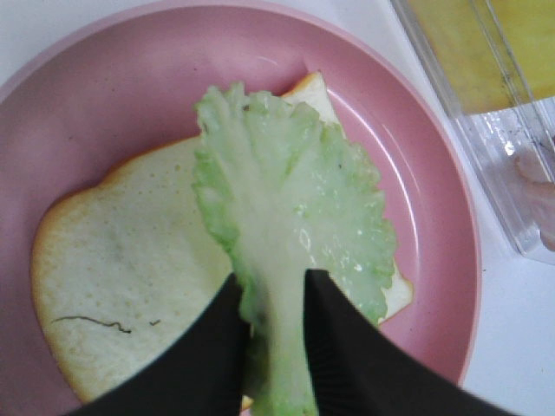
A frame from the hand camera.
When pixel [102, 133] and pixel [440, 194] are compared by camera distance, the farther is pixel [440, 194].
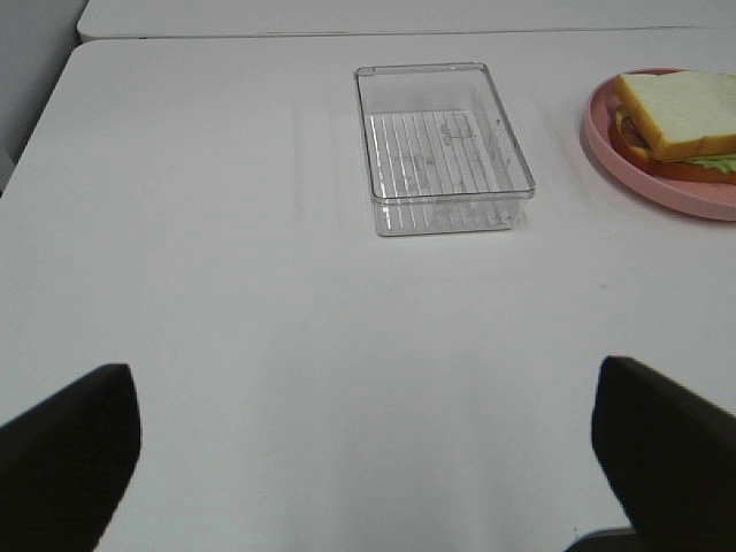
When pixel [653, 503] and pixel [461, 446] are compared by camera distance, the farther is pixel [461, 446].
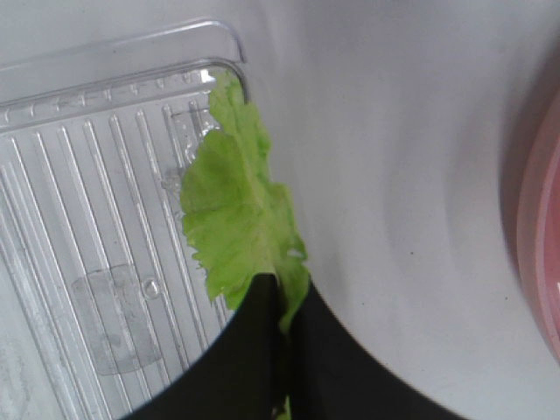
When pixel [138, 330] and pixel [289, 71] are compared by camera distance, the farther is pixel [138, 330].
